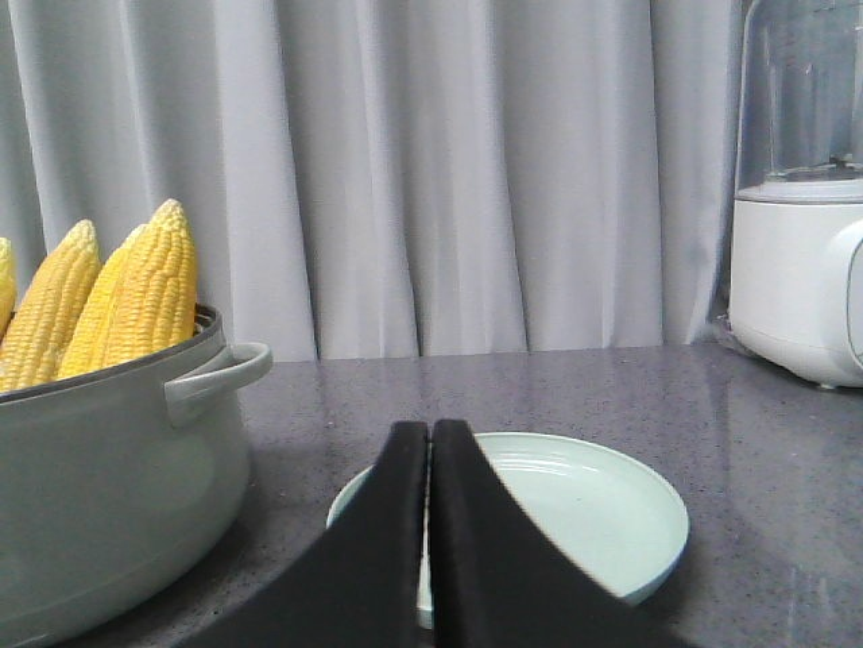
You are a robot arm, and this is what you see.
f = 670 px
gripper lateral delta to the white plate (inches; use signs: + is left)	-4
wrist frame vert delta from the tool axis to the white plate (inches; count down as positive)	7
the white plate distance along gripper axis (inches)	9
